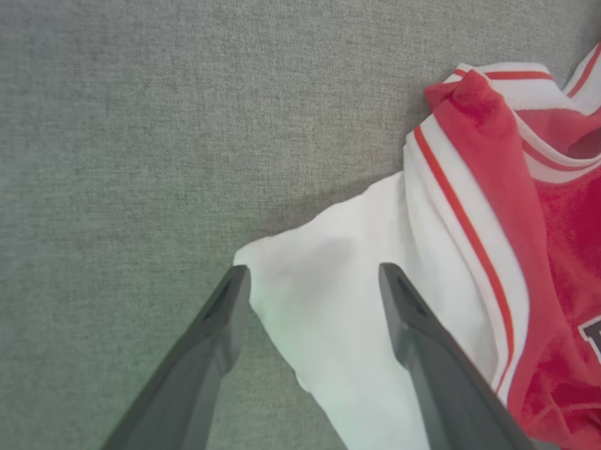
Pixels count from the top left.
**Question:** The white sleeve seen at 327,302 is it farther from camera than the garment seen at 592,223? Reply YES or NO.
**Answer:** NO.

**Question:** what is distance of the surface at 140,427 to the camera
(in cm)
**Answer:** About 5.7 centimetres.

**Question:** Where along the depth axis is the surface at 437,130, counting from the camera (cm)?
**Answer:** About 13.2 centimetres.

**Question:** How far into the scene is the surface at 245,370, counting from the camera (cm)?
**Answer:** About 13.5 centimetres.

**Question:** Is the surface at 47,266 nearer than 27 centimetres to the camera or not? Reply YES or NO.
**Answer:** YES.

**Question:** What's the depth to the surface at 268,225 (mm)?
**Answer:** About 135 millimetres.

